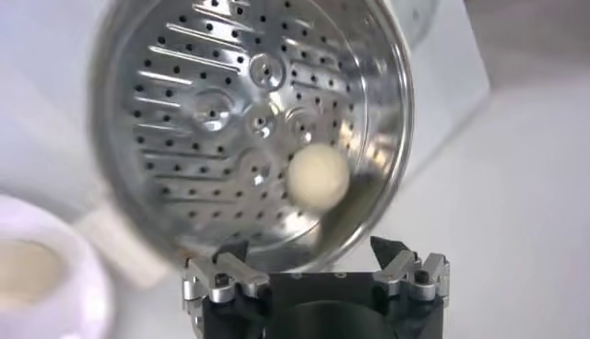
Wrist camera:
Prompt: If you measured straight from the surface at (171, 315) to the baozi near (318, 174) with a ruler, what would you get? Round it.
Response: 0.33 m

Prompt: Compute the depth of the steamer near (184, 84) in camera coordinates. Round it.
Response: 0.29 m

Prompt: How far into the scene is the surface at (150, 52), counting from the camera? Round it.
Response: 0.27 m

Prompt: Estimate the distance from the camera to the surface at (16, 237). Round it.
Response: 0.36 m

Prompt: Depth to the baozi near (318, 174), please. Round it.
Response: 0.32 m

Prompt: As seen in the photo, which lies farther from the camera: the surface at (182, 160) or the surface at (538, 110)?
Response: the surface at (538, 110)

Prompt: Of the two, the surface at (171, 315) and the surface at (204, 27), which one is farther back?
Response: the surface at (171, 315)

